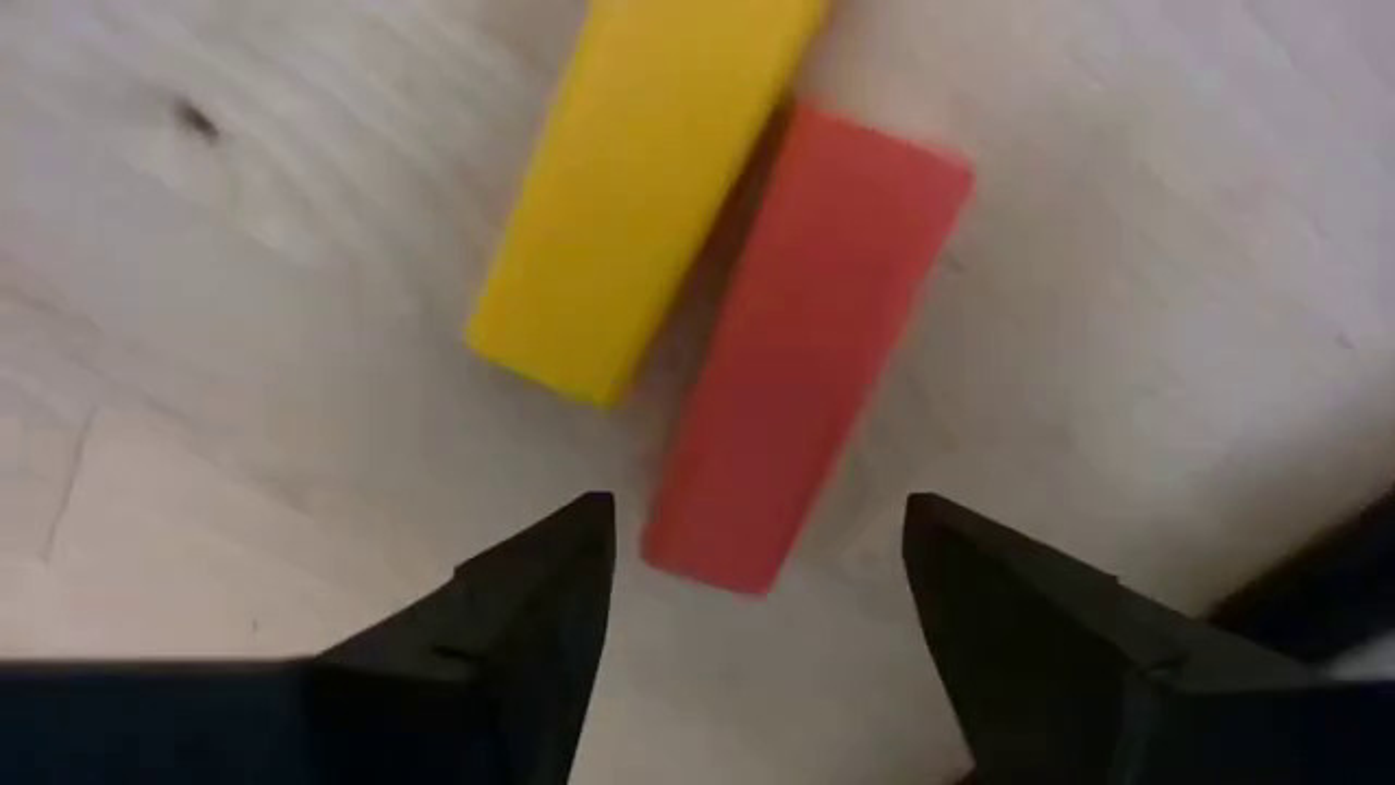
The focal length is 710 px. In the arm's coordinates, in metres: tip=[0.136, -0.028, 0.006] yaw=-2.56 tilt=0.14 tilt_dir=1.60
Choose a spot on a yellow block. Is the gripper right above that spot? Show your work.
Yellow block: at (639, 186)
Where the gripper would land: (768, 510)
Offset right in the picture ≈ -0.019 m
Offset up in the picture ≈ 0.050 m
Picture right, in the arm's axes = (cos(yaw), sin(yaw)) = (cos(-2.56), sin(-2.56)) = (-0.836, -0.549)
Picture up, in the arm's axes = (-sin(yaw), cos(yaw)) = (0.549, -0.836)
Move = offset right × picture right + offset up × picture up = -0.019 × (-0.836, -0.549) + 0.050 × (0.549, -0.836) = (0.043, -0.031) m
Target = tip + move = (0.136, -0.028) + (0.043, -0.031) = (0.179, -0.059) m
Length of the move = √(0.043² + (-0.031)²) = 0.053 m
Lined up (within 0.02 m)? 0.053 ≥ 0.02, so no
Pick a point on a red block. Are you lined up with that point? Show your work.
Red block: at (805, 339)
Where the gripper would land: (768, 510)
Offset right in the picture ≈ 0.003 m
Offset up in the picture ≈ 0.029 m
Picture right, in the arm's axes = (cos(yaw), sin(yaw)) = (cos(-2.56), sin(-2.56)) = (-0.836, -0.549)
Picture up, in the arm's axes = (-sin(yaw), cos(yaw)) = (0.549, -0.836)
Move = offset right × picture right + offset up × picture up = 0.003 × (-0.836, -0.549) + 0.029 × (0.549, -0.836) = (0.013, -0.026) m
Target = tip + move = (0.136, -0.028) + (0.013, -0.026) = (0.149, -0.054) m
Length of the move = √(0.013² + (-0.026)²) = 0.029 m
Lined up (within 0.02 m)? 0.029 ≥ 0.02, so no
